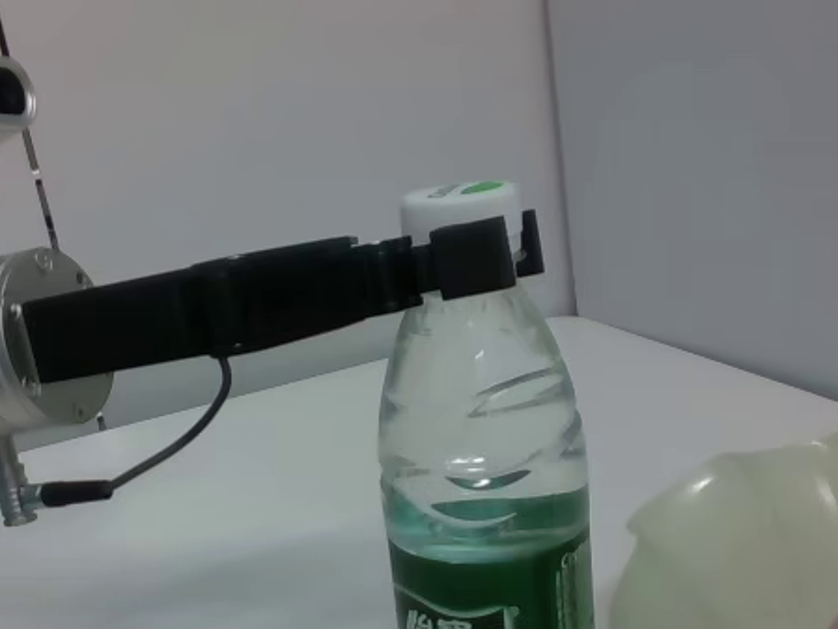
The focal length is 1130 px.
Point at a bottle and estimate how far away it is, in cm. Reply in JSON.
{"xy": [480, 428], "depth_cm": 30.1}
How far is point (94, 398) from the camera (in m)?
0.354
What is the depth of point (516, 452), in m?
0.302
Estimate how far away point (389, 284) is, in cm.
29.6
